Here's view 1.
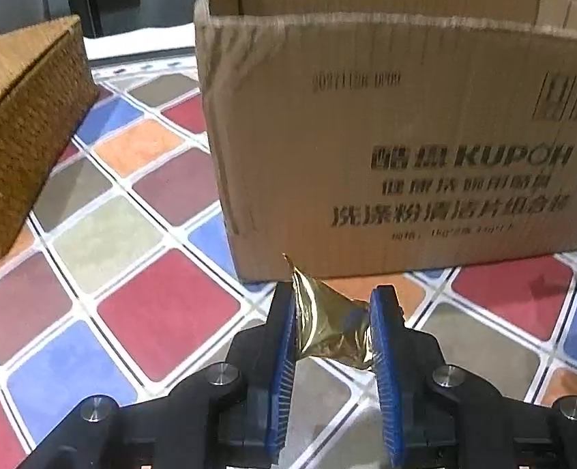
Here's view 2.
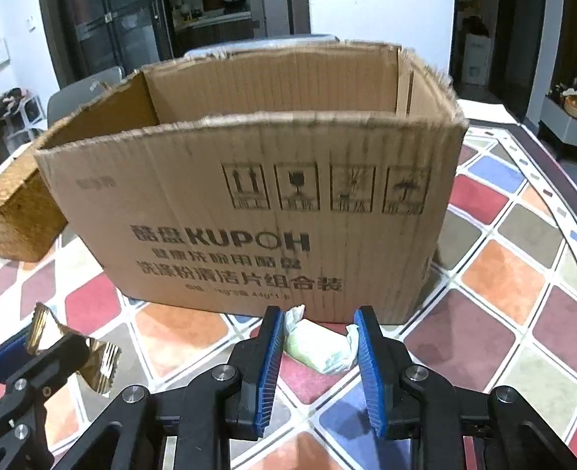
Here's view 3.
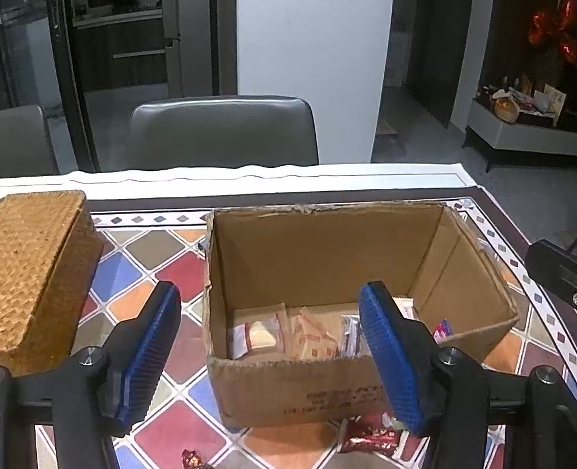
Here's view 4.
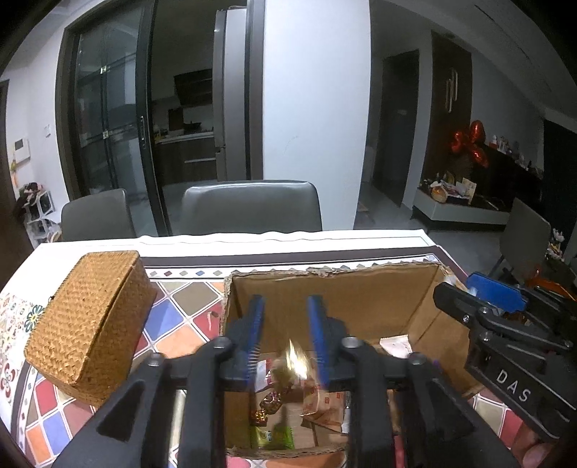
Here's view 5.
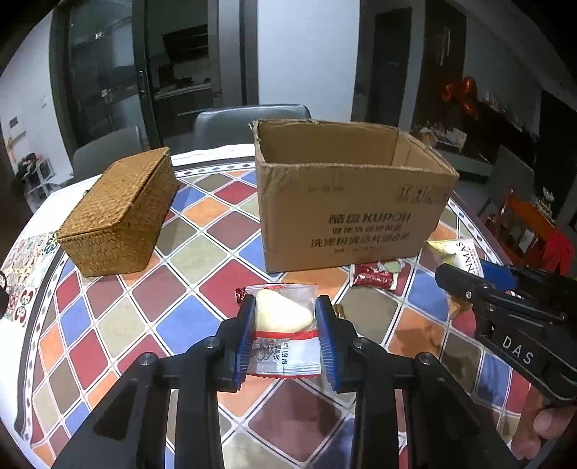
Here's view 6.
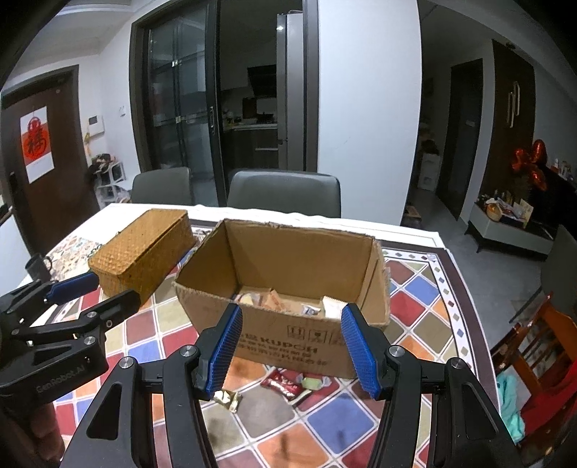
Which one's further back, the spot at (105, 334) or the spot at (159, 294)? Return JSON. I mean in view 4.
{"value": "spot at (159, 294)"}
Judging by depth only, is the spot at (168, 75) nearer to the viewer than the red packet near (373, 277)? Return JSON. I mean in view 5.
{"value": false}
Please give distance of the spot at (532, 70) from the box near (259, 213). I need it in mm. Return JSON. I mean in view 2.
{"value_mm": 2807}
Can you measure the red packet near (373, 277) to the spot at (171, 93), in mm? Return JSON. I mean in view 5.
{"value_mm": 3459}
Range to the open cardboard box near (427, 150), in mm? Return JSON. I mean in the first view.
{"value_mm": 165}
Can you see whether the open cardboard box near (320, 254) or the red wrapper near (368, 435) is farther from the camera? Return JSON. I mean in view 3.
{"value": "open cardboard box"}
